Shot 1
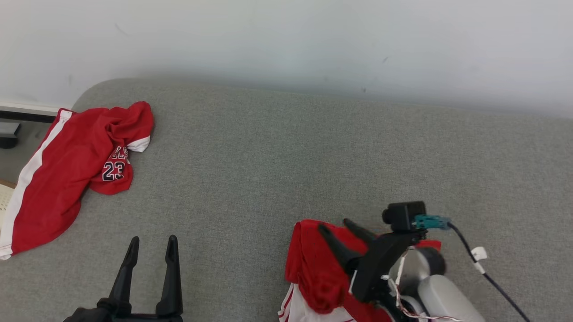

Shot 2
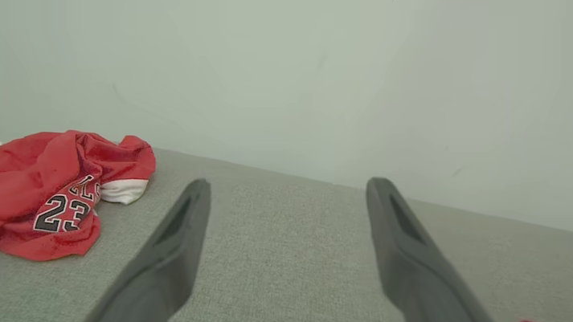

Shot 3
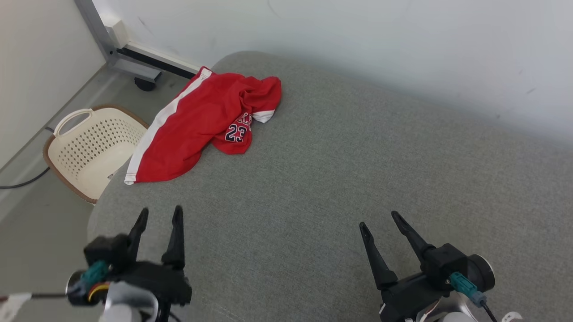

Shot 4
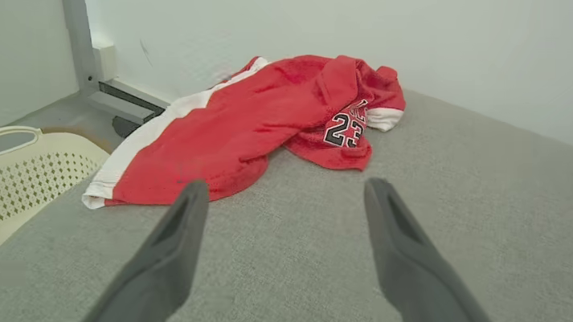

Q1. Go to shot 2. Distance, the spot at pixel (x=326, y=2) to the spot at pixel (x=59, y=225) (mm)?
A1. 467

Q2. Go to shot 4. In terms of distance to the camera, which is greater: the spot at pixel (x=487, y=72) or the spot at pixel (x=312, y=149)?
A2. spot at pixel (x=487, y=72)

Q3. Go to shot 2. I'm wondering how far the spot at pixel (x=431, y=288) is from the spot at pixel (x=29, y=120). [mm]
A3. 773

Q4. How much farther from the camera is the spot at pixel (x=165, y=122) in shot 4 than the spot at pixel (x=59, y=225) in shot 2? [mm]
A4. 86

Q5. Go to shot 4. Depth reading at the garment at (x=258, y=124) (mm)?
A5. 357

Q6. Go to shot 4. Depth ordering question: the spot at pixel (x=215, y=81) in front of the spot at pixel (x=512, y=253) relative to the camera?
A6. No

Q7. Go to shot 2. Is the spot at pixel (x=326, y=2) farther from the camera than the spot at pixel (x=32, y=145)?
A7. Yes

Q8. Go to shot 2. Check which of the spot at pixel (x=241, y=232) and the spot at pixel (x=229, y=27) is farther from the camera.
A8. spot at pixel (x=229, y=27)

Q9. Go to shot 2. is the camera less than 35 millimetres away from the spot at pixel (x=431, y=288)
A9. No

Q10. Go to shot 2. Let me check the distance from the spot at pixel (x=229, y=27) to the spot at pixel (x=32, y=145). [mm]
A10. 330

